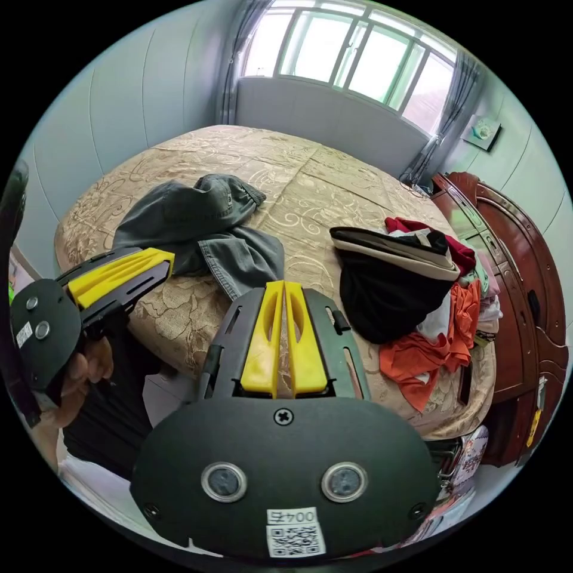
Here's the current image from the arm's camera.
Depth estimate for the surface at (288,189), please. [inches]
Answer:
27.4
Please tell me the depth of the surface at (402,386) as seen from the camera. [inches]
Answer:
13.7
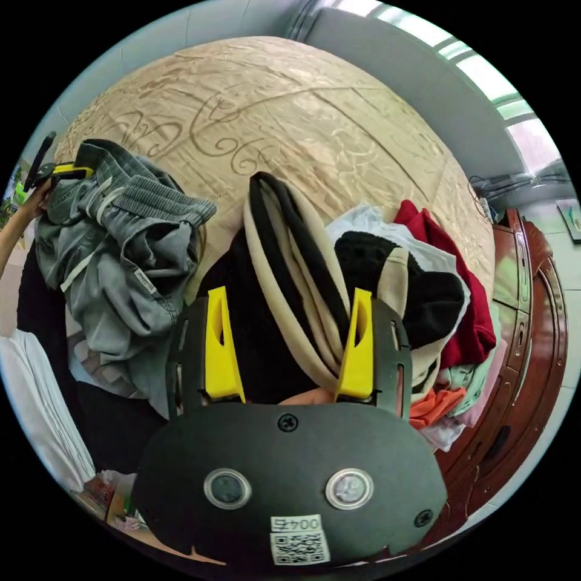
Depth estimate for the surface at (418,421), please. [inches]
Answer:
9.0
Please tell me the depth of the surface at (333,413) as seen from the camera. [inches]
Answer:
1.8
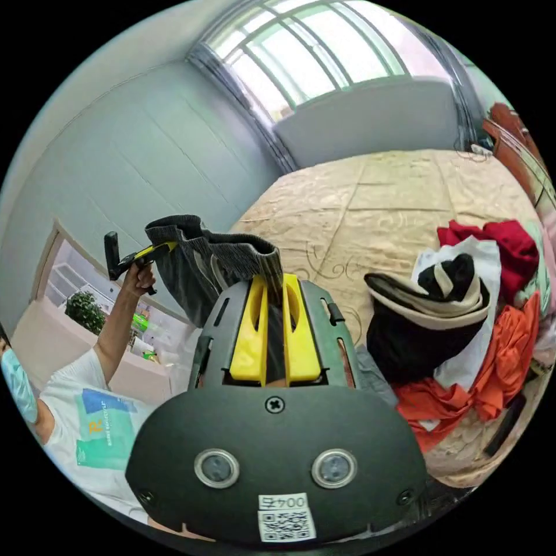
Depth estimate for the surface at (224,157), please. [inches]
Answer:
84.8
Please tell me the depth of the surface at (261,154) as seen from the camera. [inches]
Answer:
100.2
